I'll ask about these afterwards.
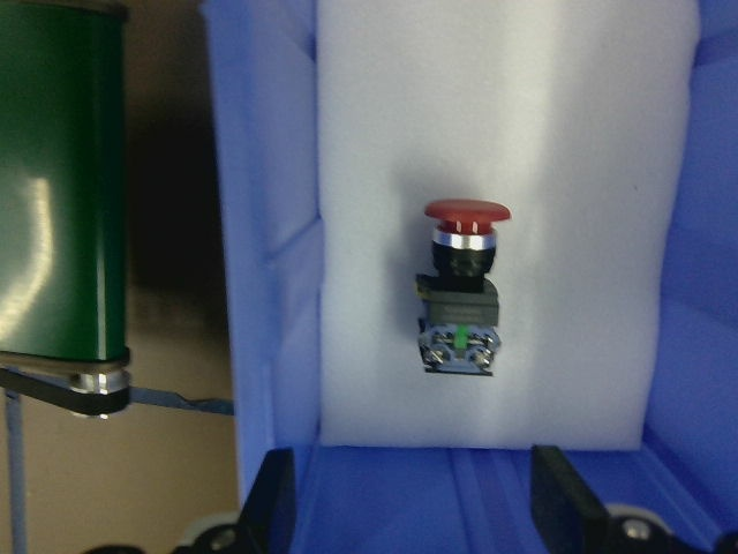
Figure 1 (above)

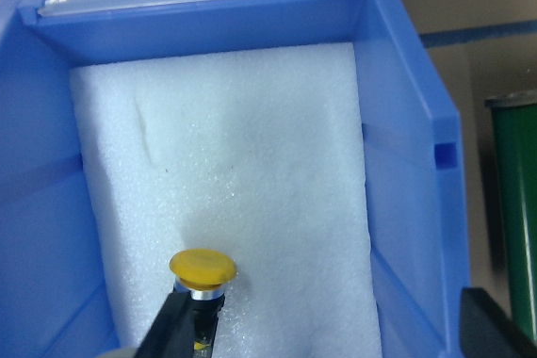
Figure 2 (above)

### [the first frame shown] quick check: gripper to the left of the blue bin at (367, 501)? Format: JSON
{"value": false}

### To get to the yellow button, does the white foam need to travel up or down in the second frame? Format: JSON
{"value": "down"}

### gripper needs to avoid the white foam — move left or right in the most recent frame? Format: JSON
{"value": "right"}

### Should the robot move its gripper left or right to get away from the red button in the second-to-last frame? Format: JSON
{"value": "left"}

